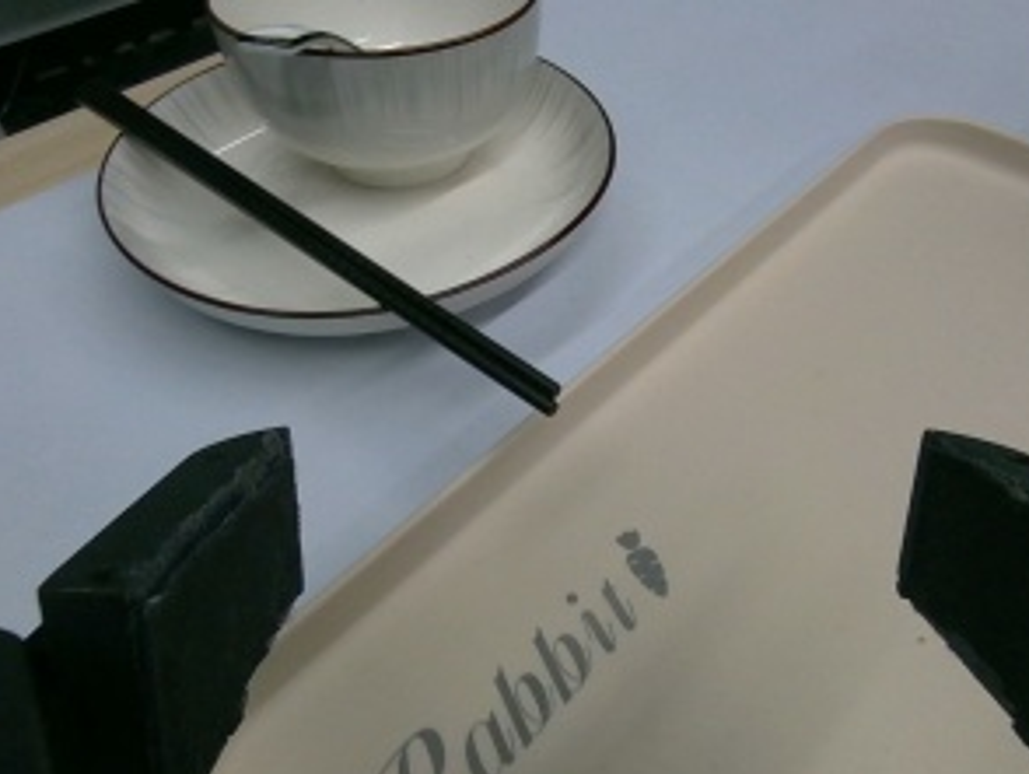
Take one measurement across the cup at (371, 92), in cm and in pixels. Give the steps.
Physical size: about 9.3 cm
Edges: (246, 92), (523, 92)
Apparent size = 523 - 246 = 277 px
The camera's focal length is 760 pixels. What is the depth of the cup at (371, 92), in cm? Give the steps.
Depth = focal length * physical size / apparent size = 760 * 9.3 / 277 = 25.5 cm
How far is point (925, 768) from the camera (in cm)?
17.0
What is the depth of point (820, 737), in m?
0.17
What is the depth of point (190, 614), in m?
0.07
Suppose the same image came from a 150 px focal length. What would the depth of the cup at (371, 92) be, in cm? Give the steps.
Depth = focal length * physical size / apparent size = 150 * 9.3 / 277 = 5.0 cm
